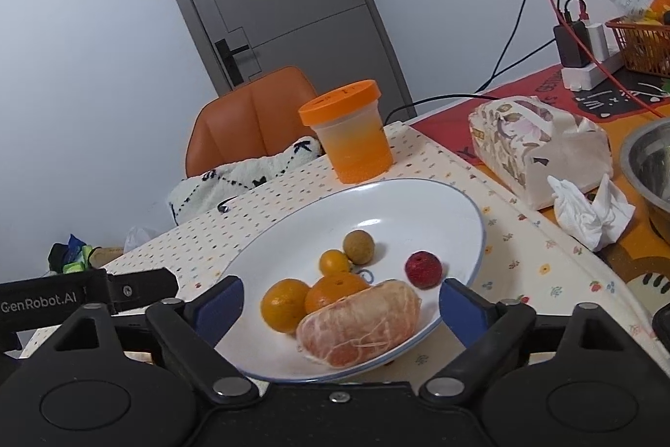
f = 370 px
Operator: Assuming identical actual sizes, which would cover fewer pixels: the small tan round fruit located at [357, 245] or the orange-lidded plastic jar?
[a] the orange-lidded plastic jar
[b] the small tan round fruit
Robot: a
Operator: Reading the photo as a north-up map, which of the orange-lidded plastic jar or the red fruit located at [422, 267] would you reach first when walking in from its northern edge?
[a] the orange-lidded plastic jar
[b] the red fruit
Robot: a
Operator: Assuming identical actual sizes, which would cover more pixels: the small orange fruit located at [281, 304] or the orange-lidded plastic jar?
[a] the small orange fruit
[b] the orange-lidded plastic jar
Robot: a
Operator: If the photo were a map with north at the top, would the orange-lidded plastic jar be south of the red fruit located at [422, 267]?
[a] yes
[b] no
Robot: b
